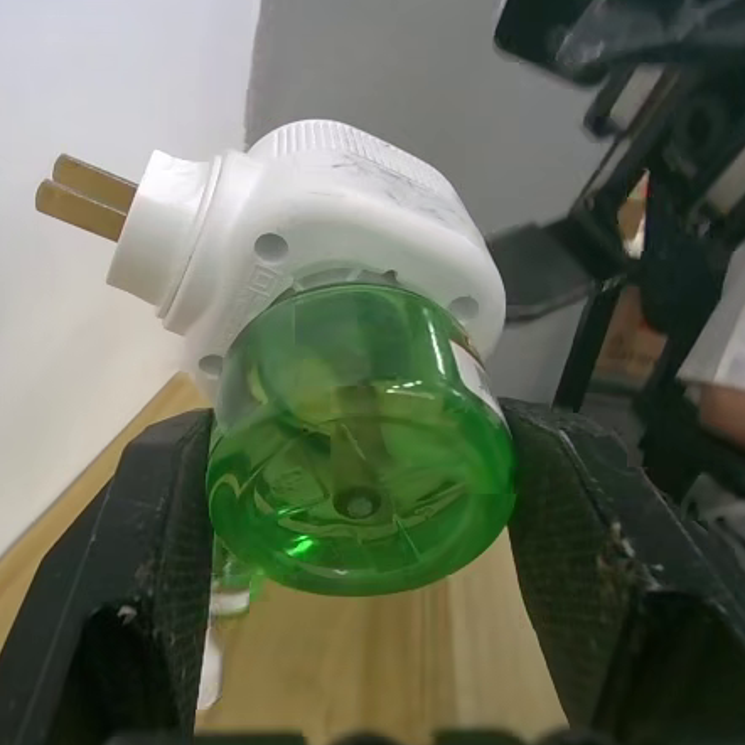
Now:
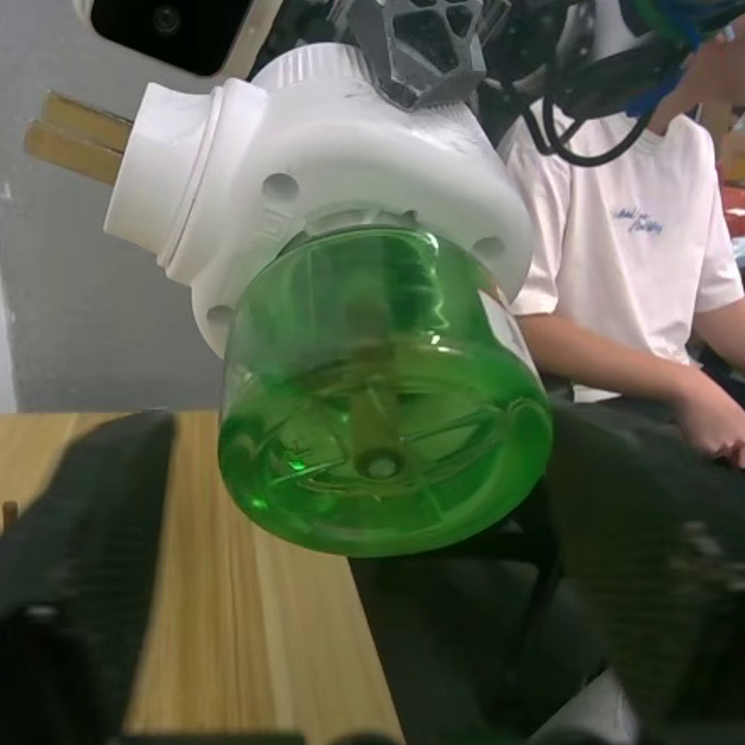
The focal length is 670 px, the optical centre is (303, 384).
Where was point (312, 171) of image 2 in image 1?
moved
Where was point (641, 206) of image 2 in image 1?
out of view
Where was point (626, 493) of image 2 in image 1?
on the gripper
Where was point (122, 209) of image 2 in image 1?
moved
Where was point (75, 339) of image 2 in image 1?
hidden
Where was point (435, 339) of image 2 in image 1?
moved
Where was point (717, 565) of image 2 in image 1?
on the gripper
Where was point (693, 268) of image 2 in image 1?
out of view
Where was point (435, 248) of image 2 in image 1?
moved
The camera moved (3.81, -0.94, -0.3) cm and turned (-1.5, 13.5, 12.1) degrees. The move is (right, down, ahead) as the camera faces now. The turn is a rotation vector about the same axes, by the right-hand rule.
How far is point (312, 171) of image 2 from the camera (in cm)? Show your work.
Match in image 1: it moved, so can't triangulate
Depth by eye ≈ 10.6 cm
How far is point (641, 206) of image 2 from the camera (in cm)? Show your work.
Match in image 1: out of view, so can't triangulate
Depth by eye ≈ 90.4 cm
